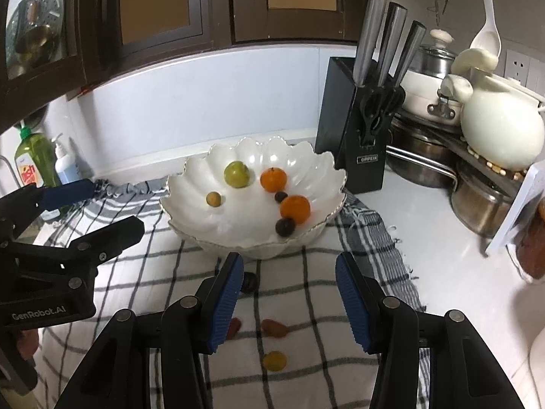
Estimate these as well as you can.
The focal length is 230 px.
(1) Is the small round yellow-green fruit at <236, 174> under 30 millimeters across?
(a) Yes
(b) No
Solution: b
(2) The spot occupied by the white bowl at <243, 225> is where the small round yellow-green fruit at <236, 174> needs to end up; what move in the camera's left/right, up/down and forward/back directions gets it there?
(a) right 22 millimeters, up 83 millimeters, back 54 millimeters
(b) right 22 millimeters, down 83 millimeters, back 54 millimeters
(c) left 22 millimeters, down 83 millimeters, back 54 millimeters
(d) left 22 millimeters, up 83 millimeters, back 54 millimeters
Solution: b
